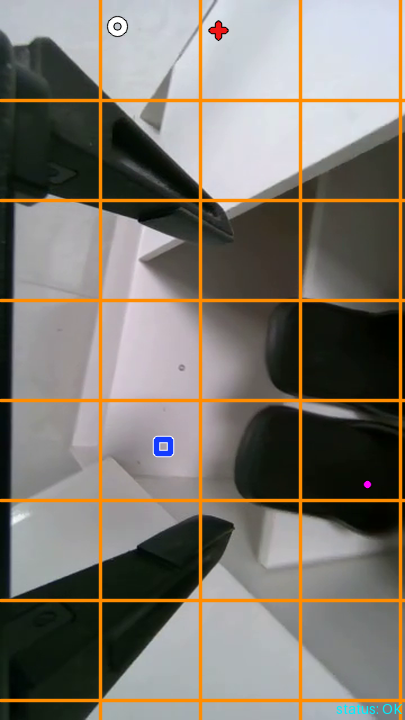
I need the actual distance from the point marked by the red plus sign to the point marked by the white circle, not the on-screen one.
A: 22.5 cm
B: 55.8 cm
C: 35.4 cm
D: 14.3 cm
A
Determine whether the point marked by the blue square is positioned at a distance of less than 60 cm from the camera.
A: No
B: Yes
B
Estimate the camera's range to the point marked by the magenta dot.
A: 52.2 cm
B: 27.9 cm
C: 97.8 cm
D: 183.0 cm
B
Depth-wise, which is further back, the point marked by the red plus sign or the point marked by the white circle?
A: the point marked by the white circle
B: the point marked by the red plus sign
A
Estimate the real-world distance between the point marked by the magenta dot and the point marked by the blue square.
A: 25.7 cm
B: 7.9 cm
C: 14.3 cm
A
